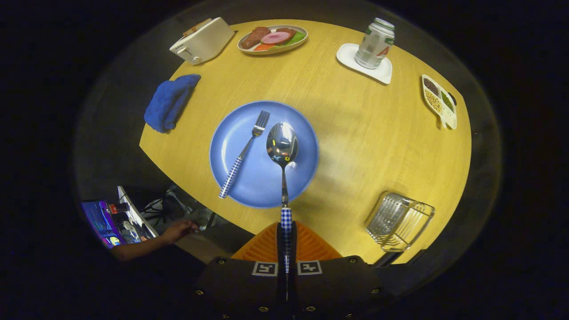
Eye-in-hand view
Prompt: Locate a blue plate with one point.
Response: (231, 138)

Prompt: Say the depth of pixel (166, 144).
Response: Roughly 32 cm.

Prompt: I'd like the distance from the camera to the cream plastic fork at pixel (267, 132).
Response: No cream plastic fork in view, so I can't say.

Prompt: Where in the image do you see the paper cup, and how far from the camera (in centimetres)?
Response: I'd need a view that shows the paper cup, and this one doesn't.

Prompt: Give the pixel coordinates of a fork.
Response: (234, 172)

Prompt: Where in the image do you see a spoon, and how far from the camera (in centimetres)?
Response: (282, 155), 19 cm

